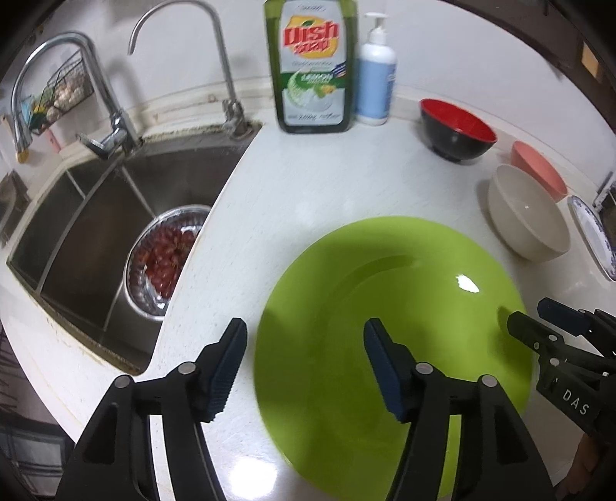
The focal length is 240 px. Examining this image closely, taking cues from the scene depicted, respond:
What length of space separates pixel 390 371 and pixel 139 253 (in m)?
0.50

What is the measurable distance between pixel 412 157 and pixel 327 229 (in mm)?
175

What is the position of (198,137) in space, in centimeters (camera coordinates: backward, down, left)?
(-35.2, -22.4, 19.2)

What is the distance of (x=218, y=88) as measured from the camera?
33.7 cm

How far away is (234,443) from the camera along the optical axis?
122mm

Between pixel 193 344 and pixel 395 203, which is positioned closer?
pixel 193 344

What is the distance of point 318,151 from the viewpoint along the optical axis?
276 mm

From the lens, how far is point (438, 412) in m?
0.05

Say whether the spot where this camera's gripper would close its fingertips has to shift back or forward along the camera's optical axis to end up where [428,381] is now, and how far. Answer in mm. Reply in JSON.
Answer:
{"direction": "back", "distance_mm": 64}

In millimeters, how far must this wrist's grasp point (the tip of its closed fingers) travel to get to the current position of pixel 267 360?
34

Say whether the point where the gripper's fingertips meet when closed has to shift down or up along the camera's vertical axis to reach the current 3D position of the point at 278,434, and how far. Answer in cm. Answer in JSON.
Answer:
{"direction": "down", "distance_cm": 6.3}

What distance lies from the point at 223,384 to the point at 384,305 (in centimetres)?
12.7

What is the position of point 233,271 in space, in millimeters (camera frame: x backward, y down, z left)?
(-192, 8, 60)

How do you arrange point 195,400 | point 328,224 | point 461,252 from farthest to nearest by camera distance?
point 328,224, point 461,252, point 195,400

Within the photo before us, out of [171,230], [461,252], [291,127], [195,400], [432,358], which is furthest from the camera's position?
[171,230]

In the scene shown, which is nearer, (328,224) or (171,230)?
(328,224)

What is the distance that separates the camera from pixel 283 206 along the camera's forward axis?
0.23 metres

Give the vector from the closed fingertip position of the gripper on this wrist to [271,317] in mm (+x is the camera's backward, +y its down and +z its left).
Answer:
(-16, 1, 21)

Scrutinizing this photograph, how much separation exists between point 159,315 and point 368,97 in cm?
48.7

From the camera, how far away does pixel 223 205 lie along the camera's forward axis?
0.765 ft

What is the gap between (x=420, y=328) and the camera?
0.16 m

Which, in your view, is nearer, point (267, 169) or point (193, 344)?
point (193, 344)

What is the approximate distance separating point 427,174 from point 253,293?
246 millimetres

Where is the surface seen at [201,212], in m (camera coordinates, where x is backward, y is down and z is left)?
(-0.433, -0.098, 0.206)

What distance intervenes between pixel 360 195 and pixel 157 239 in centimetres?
37.1

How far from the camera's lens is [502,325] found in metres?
0.14

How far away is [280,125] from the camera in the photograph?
0.30 meters
